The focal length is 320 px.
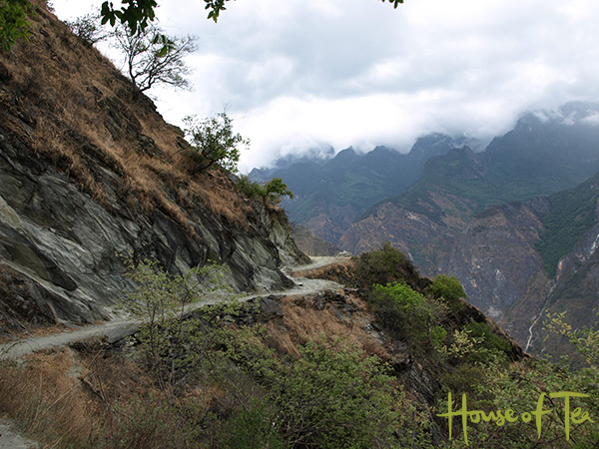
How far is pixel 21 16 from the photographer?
4621 mm

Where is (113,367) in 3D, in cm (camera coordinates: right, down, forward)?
(-386, 297, 664)

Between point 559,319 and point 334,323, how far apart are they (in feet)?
37.1

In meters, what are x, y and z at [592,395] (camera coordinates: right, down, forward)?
(4.50, 2.63, 4.92)

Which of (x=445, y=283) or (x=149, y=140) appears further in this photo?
(x=445, y=283)

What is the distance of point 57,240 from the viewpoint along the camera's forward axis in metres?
8.34

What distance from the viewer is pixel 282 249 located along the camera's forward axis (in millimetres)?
29859

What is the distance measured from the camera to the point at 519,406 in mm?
5793

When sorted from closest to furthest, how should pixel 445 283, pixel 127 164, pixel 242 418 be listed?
1. pixel 242 418
2. pixel 127 164
3. pixel 445 283

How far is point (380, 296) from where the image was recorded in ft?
72.8

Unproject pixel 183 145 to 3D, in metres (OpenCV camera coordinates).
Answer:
(-7.80, -5.33, 21.48)

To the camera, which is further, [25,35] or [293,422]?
[293,422]

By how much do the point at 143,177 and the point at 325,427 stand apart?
1141cm

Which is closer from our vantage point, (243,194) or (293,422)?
(293,422)

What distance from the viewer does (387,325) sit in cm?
2112

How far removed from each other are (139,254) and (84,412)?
21.2ft

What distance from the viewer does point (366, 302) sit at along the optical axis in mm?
22266

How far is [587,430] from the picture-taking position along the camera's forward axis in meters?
4.94

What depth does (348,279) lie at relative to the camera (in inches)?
1138

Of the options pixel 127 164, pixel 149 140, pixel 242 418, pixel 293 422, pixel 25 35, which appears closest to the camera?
pixel 25 35

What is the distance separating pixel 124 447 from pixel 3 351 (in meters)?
3.13

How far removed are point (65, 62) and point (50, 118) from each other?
7.38 metres

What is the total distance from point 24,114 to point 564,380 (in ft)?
48.4
